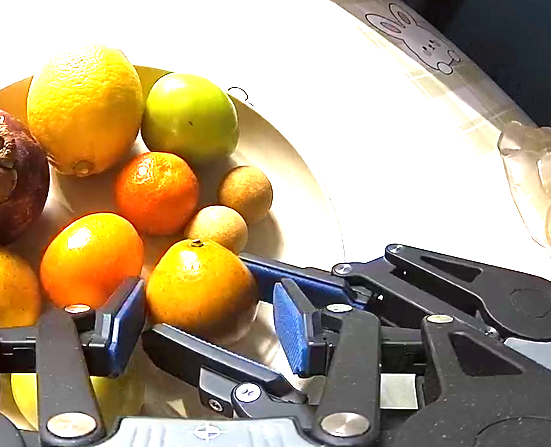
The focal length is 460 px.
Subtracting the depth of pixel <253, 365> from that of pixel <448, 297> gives four centimetres.
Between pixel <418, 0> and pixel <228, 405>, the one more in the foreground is pixel <228, 405>.
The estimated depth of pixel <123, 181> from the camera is nineteen centimetres.
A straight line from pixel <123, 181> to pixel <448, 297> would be fourteen centimetres long.
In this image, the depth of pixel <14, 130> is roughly fifteen centimetres.
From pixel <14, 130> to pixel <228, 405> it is thirteen centimetres.
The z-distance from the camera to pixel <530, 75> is forty-one centimetres.
